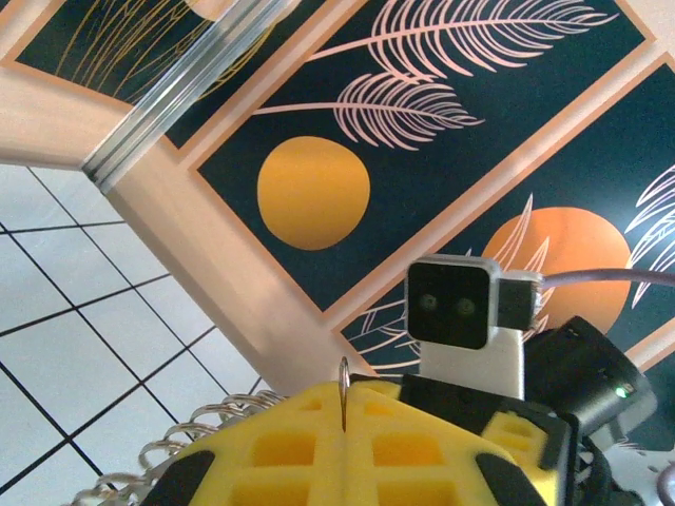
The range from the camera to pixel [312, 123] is 0.642 m.
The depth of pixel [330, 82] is 0.631 m.
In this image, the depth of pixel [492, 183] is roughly 0.626 m.
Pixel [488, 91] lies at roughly 0.608 m from the camera.
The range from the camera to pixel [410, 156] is 0.634 m.
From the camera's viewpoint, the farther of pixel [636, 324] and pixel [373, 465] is pixel [636, 324].
